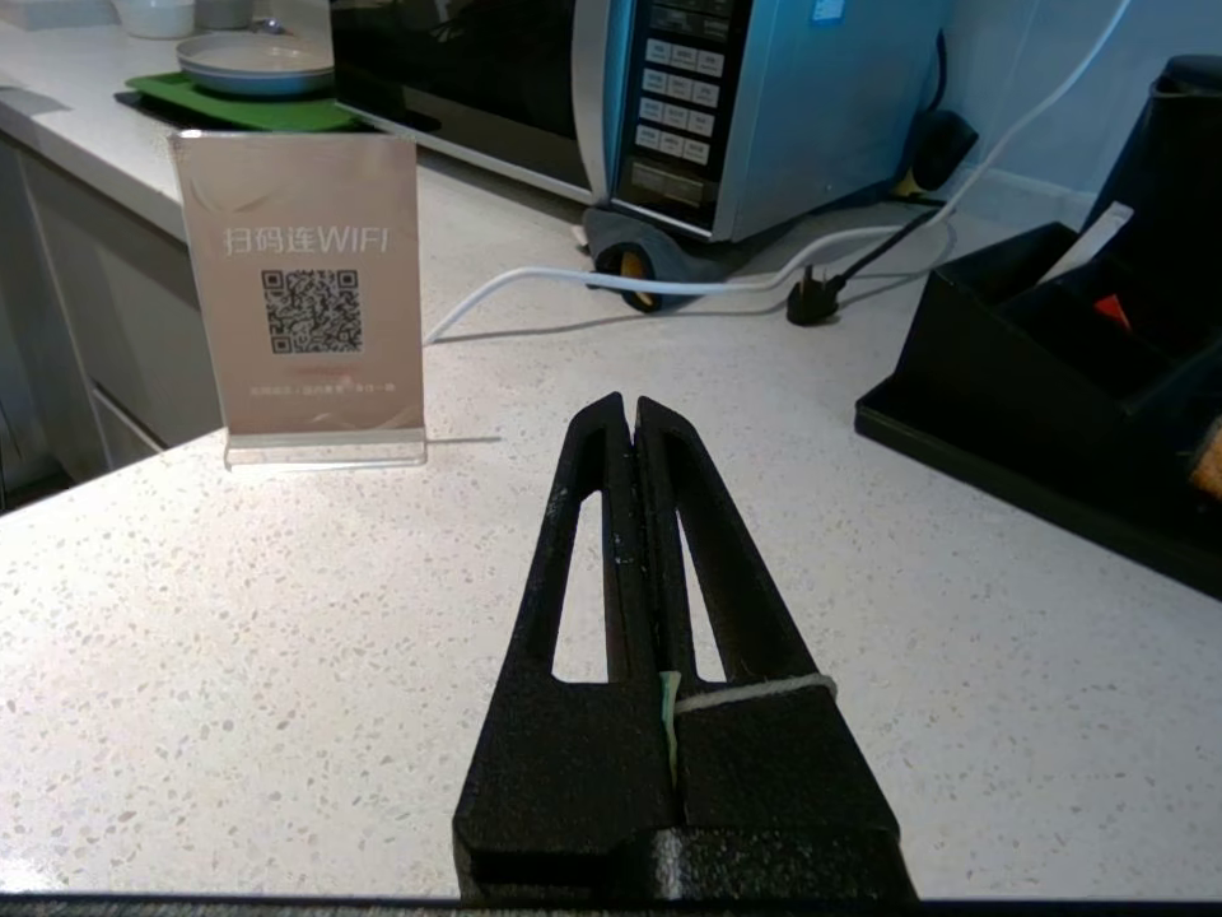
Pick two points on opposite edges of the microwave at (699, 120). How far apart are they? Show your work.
Real size ≈ 51.6 cm
Opposite edges: (367, 120), (912, 120)
Size in the image = 912 - 367 = 545 px
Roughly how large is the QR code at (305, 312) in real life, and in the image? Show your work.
Real size ≈ 4.3 cm
Opposite edges: (266, 312), (360, 312)
Size in the image = 360 - 266 = 94 px
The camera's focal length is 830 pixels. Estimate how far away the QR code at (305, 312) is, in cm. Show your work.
Depth = focal length · real size / size in the image = 830 · 4.3 / 94 = 38.0 cm
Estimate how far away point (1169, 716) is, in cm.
33.1
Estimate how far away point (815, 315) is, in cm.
58.1
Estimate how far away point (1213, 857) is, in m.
0.284
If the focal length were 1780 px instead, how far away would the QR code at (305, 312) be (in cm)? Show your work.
Depth = focal length · real size / size in the image = 1780 · 4.3 / 94 = 81.4 cm
